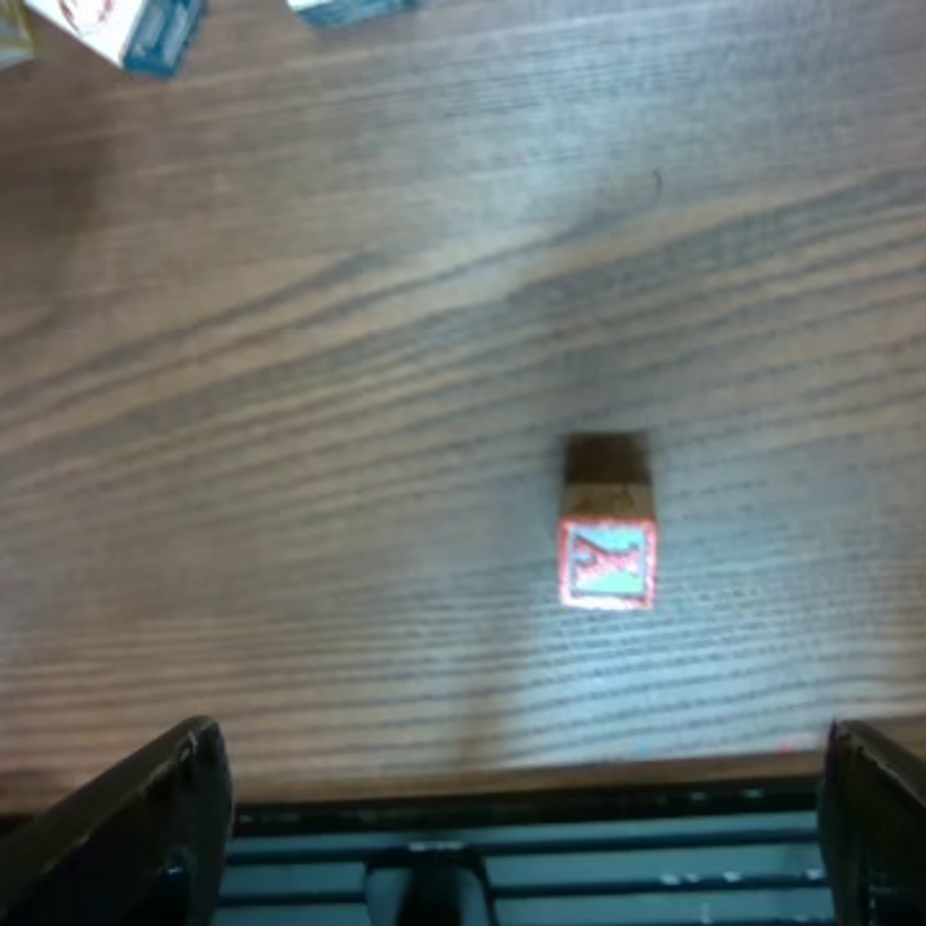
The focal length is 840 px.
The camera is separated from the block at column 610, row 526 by 25 cm.
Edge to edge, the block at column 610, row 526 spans 3 cm.
